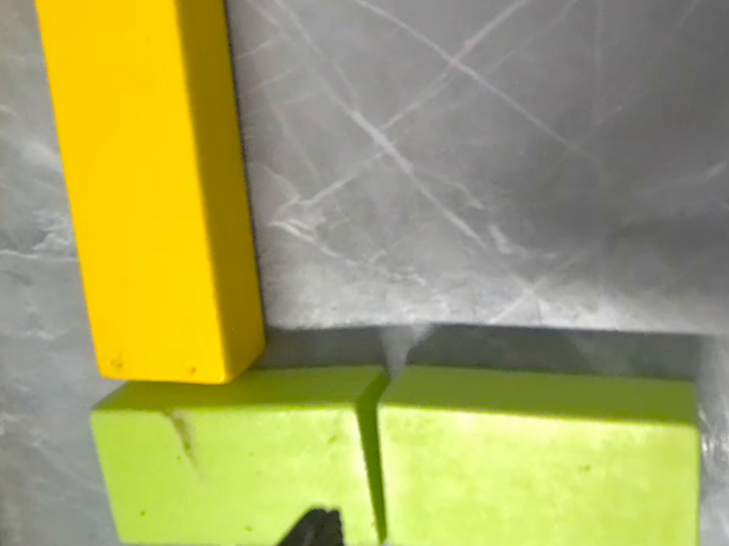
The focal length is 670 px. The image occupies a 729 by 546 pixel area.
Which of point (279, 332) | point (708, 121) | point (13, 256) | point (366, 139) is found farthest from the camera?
point (13, 256)

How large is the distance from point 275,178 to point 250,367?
1.62 inches

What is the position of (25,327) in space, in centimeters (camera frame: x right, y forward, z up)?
(-7.6, 18.5, -1.0)

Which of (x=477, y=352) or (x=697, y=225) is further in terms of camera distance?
(x=477, y=352)

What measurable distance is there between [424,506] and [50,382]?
0.098m

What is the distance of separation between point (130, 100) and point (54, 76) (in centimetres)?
1.7

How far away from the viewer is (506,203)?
0.128 m

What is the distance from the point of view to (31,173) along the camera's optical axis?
6.71 inches

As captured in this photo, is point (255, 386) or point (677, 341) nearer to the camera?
point (677, 341)

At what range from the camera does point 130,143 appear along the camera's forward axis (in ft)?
0.456

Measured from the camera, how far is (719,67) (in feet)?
0.341

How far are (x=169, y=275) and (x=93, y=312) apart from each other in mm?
21

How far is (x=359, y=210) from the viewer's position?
141 millimetres

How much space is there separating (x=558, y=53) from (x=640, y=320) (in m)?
0.051

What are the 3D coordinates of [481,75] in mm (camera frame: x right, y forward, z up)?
(22, 122, 35)

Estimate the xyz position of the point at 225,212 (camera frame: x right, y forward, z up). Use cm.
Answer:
(-2.6, 14.3, 1.2)

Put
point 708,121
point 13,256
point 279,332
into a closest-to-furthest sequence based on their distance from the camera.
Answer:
point 708,121, point 279,332, point 13,256

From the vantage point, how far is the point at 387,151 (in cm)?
13.4

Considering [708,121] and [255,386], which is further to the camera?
[255,386]

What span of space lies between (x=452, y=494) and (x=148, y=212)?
7.7cm

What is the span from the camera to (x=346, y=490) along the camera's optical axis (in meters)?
0.145

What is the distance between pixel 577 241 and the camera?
0.125m

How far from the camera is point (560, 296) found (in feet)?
0.425
